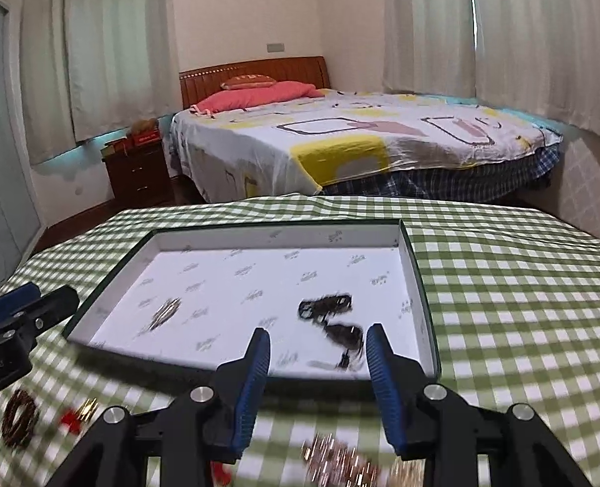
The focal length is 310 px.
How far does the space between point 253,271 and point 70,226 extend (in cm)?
249.9

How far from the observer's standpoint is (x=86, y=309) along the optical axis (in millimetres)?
259

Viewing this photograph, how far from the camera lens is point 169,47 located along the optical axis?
1.826 metres

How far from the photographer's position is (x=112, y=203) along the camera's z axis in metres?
2.198

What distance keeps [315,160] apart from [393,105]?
0.958m

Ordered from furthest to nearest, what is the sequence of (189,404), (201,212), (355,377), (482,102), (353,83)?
(353,83) → (482,102) → (201,212) → (355,377) → (189,404)

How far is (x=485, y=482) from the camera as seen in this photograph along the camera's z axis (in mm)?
114

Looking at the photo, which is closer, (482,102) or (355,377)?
(355,377)

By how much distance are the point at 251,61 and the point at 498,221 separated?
8.467 feet

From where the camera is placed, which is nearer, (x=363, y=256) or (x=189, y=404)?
(x=189, y=404)

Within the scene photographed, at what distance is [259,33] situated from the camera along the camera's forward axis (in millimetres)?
2239

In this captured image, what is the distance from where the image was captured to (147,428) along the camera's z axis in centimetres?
6.4

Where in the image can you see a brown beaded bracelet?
(20, 418)

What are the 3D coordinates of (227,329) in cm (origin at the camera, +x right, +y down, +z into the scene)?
(-6.6, 7.7, 26.1)

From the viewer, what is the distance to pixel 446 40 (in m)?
1.346

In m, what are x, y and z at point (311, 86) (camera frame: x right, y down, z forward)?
(0.077, -1.232, 2.154)

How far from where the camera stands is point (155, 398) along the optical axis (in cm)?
20.0

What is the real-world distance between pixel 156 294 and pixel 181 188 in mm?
2135
